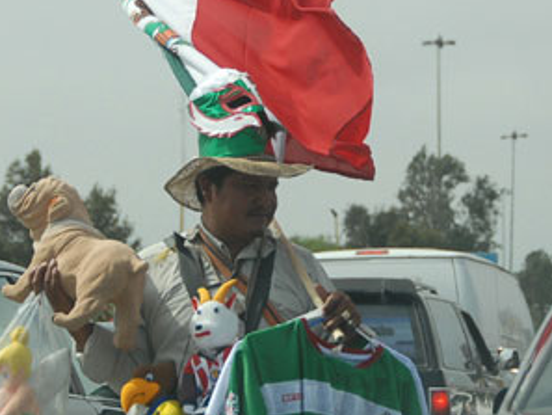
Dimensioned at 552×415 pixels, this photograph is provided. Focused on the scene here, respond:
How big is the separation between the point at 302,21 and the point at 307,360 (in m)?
2.05

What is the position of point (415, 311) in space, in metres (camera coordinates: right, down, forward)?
(0.93, 0.69, 11.15)

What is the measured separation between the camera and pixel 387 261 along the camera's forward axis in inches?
708

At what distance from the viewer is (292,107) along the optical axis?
19.4ft

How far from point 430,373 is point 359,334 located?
20.7 feet

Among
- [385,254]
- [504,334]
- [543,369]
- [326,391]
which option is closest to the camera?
[543,369]

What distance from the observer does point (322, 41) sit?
6.22m

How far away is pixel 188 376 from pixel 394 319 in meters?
6.40

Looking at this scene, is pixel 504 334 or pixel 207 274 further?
pixel 504 334

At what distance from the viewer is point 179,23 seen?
631cm

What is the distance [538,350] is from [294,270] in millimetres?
1771

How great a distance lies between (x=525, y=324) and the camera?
2683 cm

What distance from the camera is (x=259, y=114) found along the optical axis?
5024mm

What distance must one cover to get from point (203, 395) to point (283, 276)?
46cm

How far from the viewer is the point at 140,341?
5.00m

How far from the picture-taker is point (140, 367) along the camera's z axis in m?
4.92

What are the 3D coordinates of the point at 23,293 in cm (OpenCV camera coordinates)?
(-76, 26, 507)

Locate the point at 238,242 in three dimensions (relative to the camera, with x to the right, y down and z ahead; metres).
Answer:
(-0.11, 0.11, 5.04)

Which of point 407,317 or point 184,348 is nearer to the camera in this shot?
point 184,348

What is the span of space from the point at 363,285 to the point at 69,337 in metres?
5.81

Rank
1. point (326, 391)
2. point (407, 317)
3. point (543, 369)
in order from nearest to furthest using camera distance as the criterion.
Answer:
1. point (543, 369)
2. point (326, 391)
3. point (407, 317)

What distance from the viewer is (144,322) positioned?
4994 mm

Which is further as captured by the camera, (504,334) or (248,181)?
(504,334)
